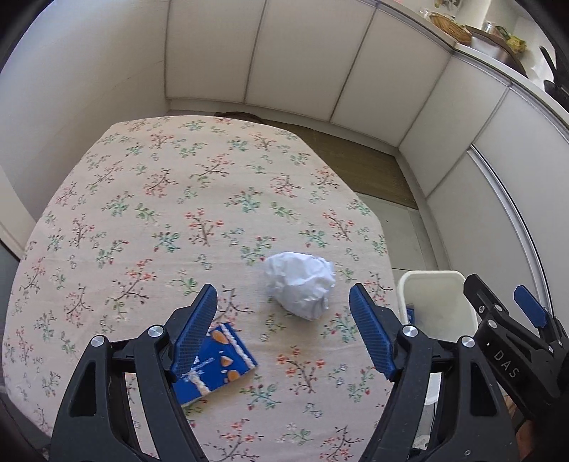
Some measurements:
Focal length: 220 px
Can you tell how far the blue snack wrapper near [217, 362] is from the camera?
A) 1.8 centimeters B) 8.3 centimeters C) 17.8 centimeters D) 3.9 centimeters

C)

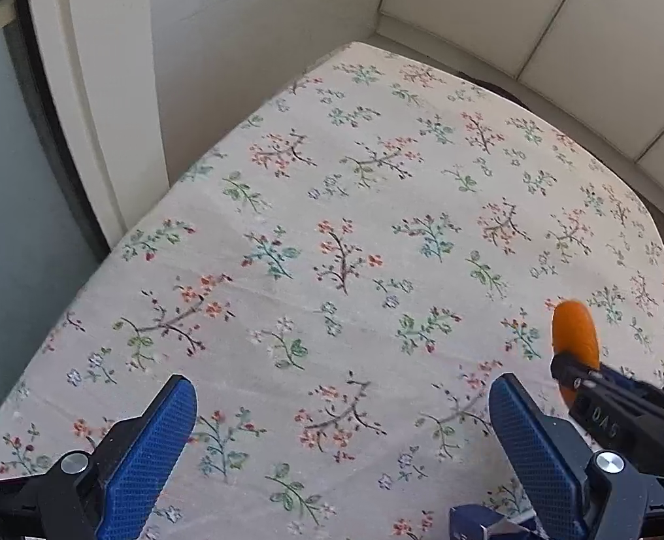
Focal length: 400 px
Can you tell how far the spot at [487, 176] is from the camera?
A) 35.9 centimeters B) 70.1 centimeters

A)

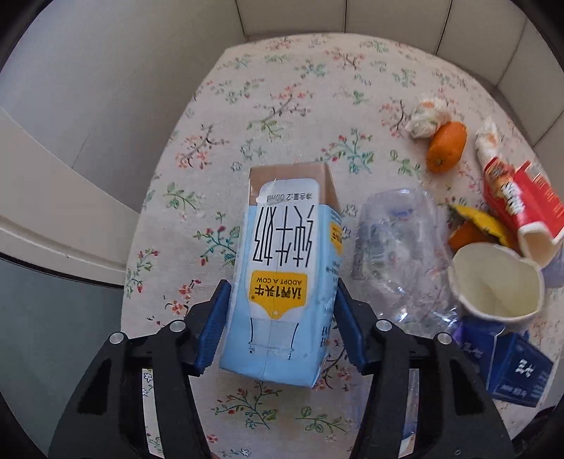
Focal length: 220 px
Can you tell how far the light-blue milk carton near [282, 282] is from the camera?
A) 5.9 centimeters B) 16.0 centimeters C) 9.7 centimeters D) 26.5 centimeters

C)

